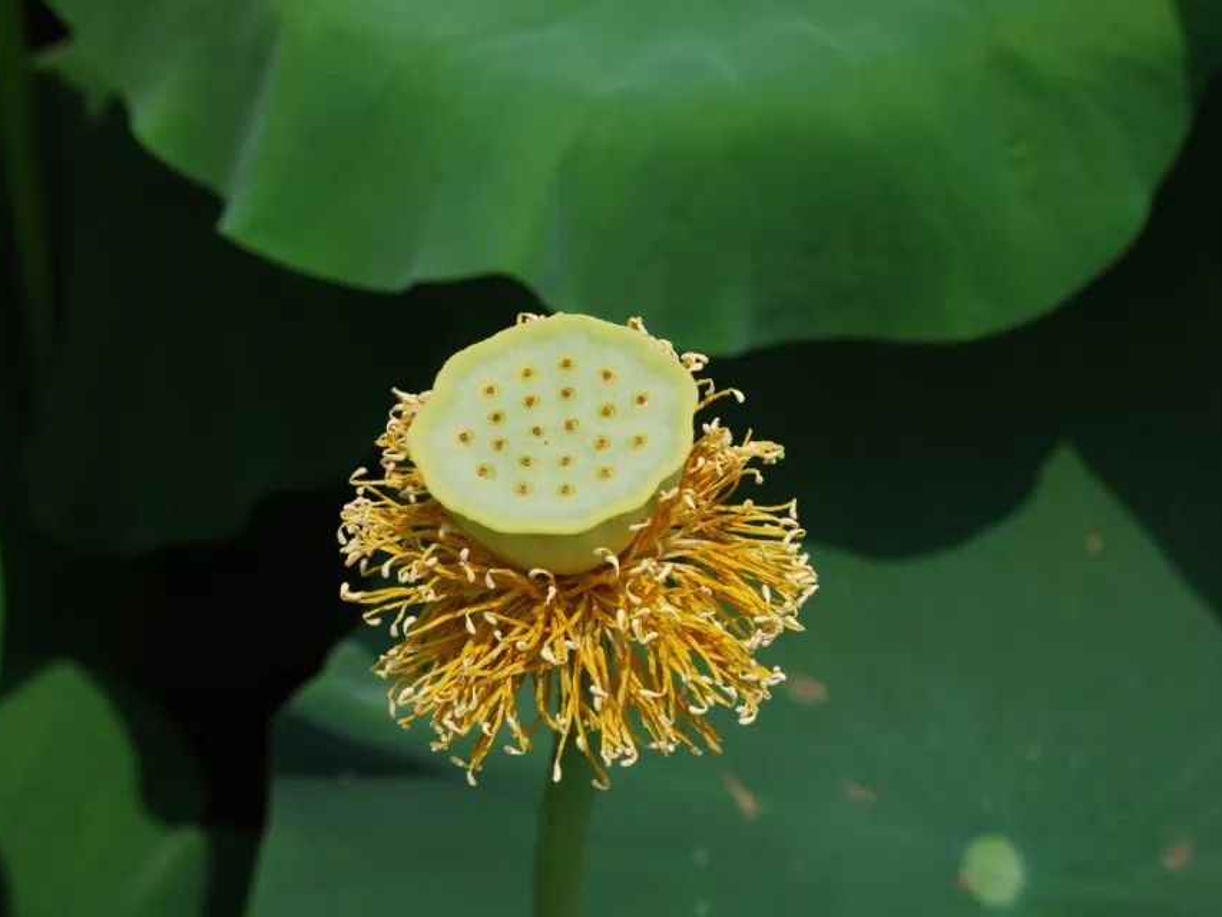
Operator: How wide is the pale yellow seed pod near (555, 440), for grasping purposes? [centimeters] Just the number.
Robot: 5.1
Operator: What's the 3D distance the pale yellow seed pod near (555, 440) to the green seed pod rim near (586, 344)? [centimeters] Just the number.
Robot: 2.5
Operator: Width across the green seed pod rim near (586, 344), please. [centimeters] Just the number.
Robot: 5.3
